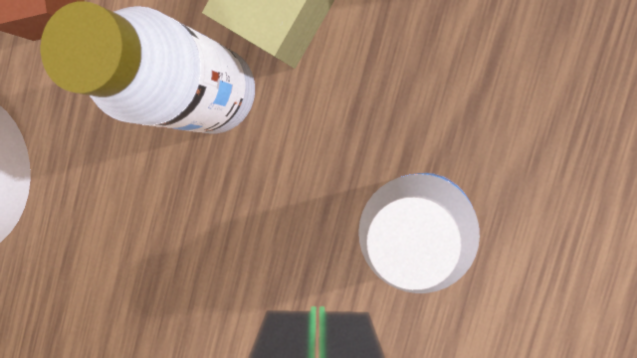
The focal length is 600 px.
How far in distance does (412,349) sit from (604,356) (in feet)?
0.28

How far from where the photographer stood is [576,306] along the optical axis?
271mm

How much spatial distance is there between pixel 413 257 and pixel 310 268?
11.1 cm

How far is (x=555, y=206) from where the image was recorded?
0.893 feet

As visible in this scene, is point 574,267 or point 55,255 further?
point 55,255

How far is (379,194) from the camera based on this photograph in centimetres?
22.1

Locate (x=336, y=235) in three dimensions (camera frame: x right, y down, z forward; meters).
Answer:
(0.009, 0.028, 0.294)

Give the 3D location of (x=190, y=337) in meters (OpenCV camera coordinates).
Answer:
(-0.067, 0.083, 0.312)

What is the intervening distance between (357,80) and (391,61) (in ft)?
0.06

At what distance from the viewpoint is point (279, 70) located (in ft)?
0.98

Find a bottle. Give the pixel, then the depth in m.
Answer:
(419, 233), 0.194 m

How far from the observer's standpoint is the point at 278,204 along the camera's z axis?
0.30 metres

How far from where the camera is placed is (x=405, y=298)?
0.944 ft

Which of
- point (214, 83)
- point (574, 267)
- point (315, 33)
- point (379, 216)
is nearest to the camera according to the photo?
point (379, 216)

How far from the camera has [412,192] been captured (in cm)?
21.0

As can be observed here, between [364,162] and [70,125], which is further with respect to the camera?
[70,125]

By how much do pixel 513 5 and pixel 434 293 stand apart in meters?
0.14

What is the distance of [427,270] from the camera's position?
0.19 m
